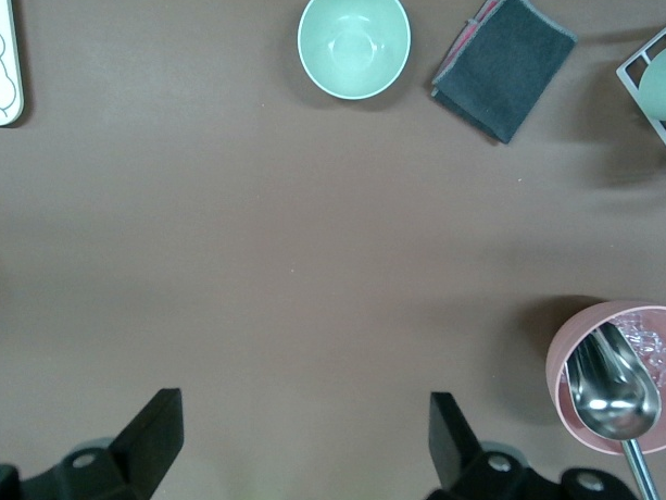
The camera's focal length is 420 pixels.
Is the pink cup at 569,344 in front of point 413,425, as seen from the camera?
Yes

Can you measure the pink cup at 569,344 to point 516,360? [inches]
4.3

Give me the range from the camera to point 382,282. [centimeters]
55.8

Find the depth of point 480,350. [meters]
0.579

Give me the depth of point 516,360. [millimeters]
581

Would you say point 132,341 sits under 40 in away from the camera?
Yes

